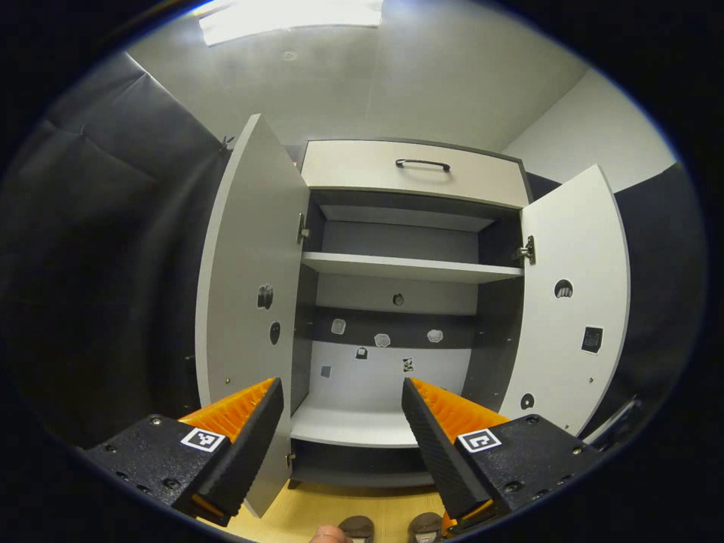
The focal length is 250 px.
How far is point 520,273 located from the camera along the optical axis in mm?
438

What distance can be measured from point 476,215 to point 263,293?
0.53 m

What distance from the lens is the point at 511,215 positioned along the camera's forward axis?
0.49 meters

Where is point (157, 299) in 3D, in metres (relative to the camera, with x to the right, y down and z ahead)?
(-0.652, 0.102, 0.566)

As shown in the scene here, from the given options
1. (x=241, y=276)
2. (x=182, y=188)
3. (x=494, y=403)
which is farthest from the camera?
(x=182, y=188)

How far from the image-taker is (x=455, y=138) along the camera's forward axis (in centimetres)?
137.4

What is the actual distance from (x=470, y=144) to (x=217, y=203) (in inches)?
71.44

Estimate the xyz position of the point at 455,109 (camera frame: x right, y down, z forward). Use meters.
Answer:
(0.609, -1.147, 1.106)

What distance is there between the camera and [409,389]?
0.13 metres

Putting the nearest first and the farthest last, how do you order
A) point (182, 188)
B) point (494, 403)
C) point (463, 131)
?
point (494, 403) → point (182, 188) → point (463, 131)

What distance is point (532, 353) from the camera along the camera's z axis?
0.34m

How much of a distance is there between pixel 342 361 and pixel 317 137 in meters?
0.72

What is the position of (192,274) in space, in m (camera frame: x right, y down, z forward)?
(-0.541, 0.008, 0.636)

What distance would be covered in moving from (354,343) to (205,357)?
557 mm

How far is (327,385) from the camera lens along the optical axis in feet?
2.27

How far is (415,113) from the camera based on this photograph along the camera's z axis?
1.17m

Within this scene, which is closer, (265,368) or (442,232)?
(265,368)

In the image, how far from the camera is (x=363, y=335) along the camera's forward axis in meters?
0.70

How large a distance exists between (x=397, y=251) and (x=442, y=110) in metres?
1.21

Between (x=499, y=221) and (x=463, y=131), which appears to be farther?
(x=463, y=131)

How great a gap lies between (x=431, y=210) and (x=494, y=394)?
54.9 centimetres

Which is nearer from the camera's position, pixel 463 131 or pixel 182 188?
pixel 182 188

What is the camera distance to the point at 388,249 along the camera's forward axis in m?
0.73
